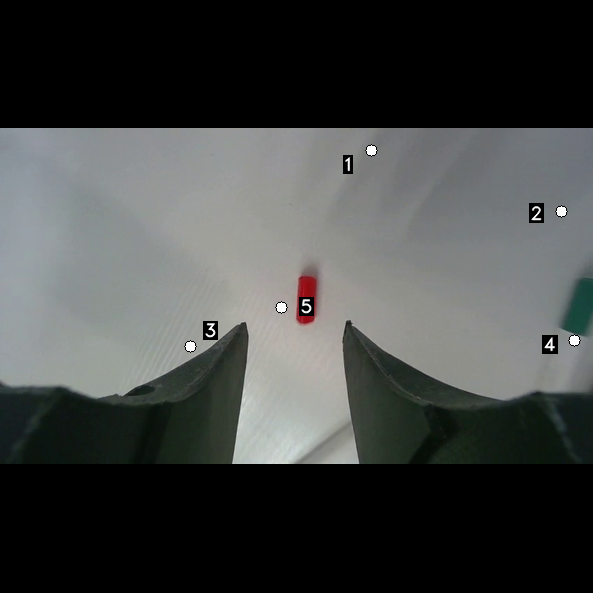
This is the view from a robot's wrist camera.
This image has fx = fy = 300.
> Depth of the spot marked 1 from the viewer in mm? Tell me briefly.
Estimated at 174 mm.
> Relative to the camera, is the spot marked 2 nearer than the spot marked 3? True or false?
True
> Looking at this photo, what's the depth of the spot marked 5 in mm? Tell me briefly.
214 mm, roughly.
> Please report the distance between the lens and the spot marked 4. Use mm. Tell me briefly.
Approximately 180 mm.
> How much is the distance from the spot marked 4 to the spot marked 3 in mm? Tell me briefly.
approx 261 mm
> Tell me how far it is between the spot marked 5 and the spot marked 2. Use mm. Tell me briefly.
I get 173 mm.
